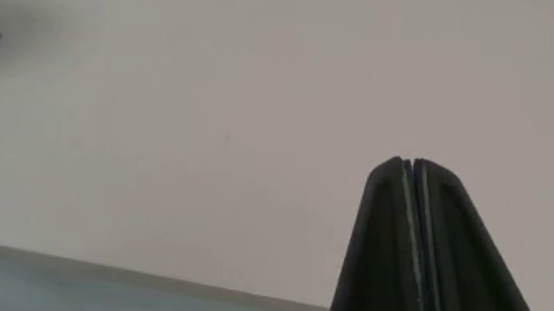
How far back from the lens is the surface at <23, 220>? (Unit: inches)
Somewhere near 16.2 in.
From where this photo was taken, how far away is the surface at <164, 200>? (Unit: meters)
0.416 m from the camera.
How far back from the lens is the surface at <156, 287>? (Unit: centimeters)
The surface at <156, 287> sits about 38.0 cm away.
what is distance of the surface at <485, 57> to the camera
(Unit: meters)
Maybe 0.517 m.
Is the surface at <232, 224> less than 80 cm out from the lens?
yep
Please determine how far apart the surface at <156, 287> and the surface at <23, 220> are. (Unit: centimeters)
Just about 10.9 cm.
